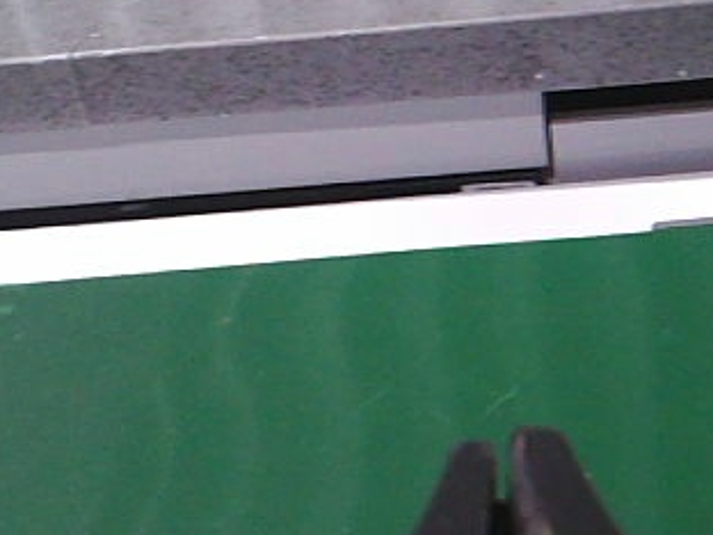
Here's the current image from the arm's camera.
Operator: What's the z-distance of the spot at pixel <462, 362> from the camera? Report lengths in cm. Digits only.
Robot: 33.4
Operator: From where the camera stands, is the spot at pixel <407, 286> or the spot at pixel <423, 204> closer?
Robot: spot at pixel <407, 286>
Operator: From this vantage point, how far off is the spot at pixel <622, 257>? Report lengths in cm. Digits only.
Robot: 37.0
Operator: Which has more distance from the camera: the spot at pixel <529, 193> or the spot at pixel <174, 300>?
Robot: spot at pixel <529, 193>
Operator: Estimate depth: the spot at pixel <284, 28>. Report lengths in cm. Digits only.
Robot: 56.0
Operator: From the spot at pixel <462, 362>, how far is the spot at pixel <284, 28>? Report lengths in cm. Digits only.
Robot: 27.7
